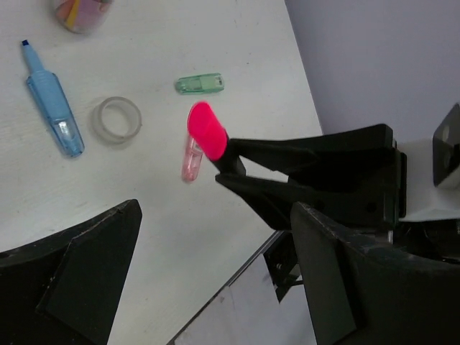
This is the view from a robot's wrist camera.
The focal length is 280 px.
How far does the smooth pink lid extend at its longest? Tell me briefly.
The overall length of the smooth pink lid works out to 3.8 centimeters.
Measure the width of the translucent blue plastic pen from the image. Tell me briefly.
The real width of the translucent blue plastic pen is roughly 2.6 centimeters.
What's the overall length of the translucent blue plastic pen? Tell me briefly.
The actual length of the translucent blue plastic pen is close to 11.7 centimeters.
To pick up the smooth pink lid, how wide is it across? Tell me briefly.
The smooth pink lid is roughly 1.9 centimeters across.
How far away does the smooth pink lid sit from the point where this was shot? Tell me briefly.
The distance from the camera to the smooth pink lid is 16.8 centimeters.
